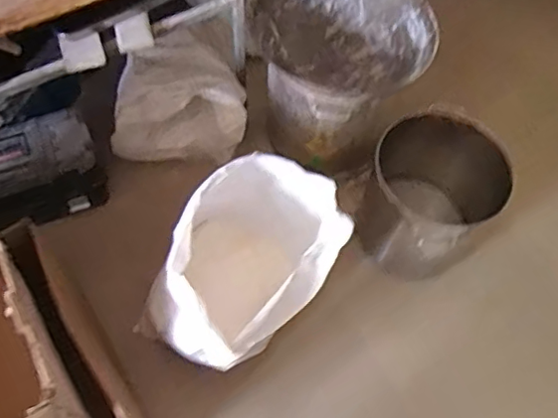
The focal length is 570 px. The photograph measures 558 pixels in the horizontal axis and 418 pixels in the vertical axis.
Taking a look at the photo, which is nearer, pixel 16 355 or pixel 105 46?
pixel 16 355

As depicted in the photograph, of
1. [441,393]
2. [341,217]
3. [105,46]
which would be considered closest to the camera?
[341,217]

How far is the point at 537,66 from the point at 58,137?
5.388 ft

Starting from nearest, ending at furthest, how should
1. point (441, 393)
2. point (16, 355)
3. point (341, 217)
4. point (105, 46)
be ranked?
point (341, 217), point (16, 355), point (105, 46), point (441, 393)

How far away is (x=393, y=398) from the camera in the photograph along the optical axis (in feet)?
5.25

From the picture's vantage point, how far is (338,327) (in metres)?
1.66

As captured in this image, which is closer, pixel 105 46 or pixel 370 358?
pixel 105 46

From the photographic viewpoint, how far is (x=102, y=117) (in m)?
1.65

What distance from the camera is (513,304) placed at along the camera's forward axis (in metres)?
1.59

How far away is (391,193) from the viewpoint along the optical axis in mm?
1564

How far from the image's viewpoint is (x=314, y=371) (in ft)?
5.39

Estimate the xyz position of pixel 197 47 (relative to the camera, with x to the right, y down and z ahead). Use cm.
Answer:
(-23.0, -45.8, 158.3)

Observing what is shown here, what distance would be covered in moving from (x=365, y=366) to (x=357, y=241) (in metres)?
0.35

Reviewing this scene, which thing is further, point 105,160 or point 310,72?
point 105,160

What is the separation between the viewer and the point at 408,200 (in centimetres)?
153.5

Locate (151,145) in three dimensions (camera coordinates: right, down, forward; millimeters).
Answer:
(-378, -190, 1685)

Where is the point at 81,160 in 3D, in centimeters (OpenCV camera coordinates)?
(-53.1, -13.2, 152.5)

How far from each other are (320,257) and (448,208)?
63.3 centimetres

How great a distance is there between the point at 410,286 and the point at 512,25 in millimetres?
1127

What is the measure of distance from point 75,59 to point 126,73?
27.4 cm

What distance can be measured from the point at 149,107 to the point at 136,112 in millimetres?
40

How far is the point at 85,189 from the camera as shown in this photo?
63.14 inches

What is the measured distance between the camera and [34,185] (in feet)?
4.94
